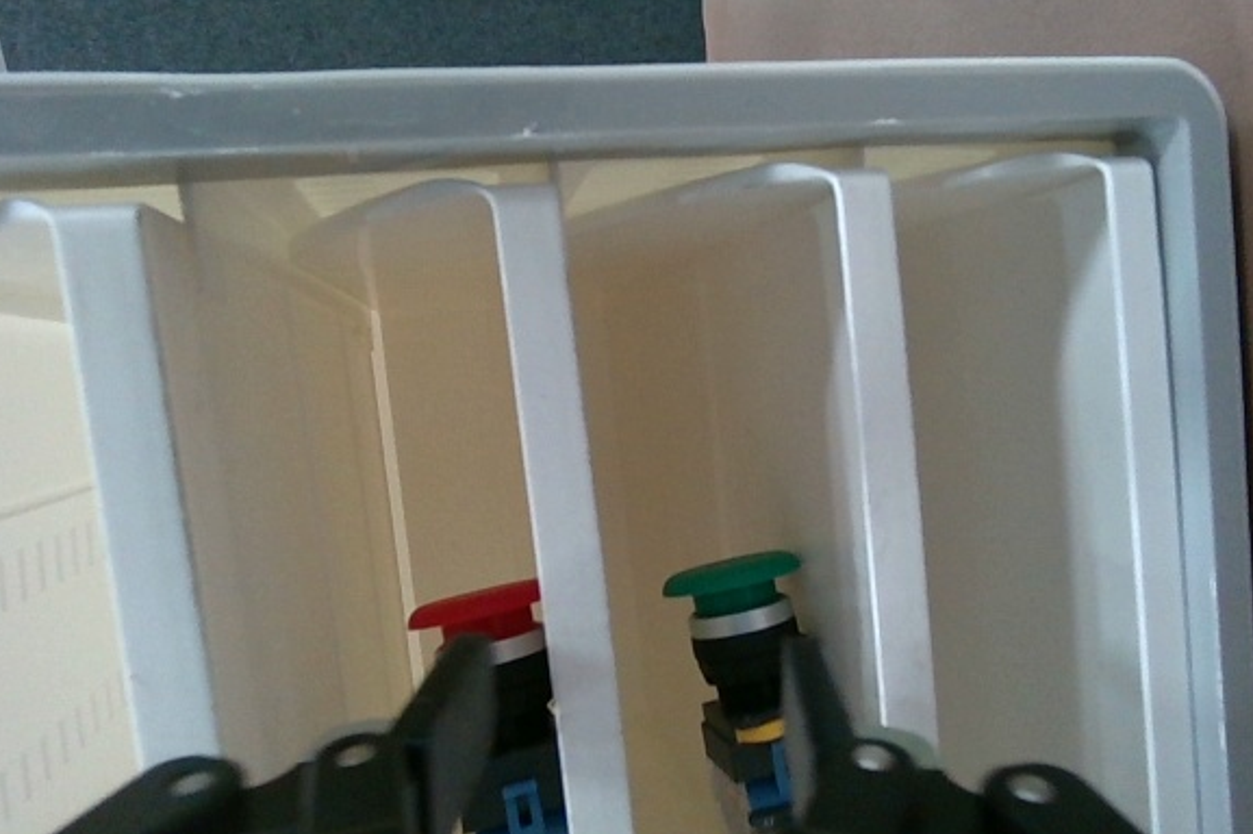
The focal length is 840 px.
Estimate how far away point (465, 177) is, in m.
0.152
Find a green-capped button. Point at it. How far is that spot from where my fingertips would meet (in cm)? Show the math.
Where the fingertips would meet: at (633, 707), depth ≈ 16.4 cm
Green-capped button: at (735, 585), depth ≈ 22.6 cm
Forward = object depth - fingertip depth = 22.6 - 16.4 = 6.2 cm
Right of the fingertips ≈ 2.3 cm
Down from the fingertips ≈ -1.0 cm
Total distance = sqrt(forward^2 + right^2 + down^2) = sqrt(6.2^2 + 2.3^2 + (-1.0)^2) = 6.7 cm
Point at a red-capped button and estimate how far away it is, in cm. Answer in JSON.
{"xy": [498, 609], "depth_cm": 18.5}
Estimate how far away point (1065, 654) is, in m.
0.225
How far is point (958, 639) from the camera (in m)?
0.260
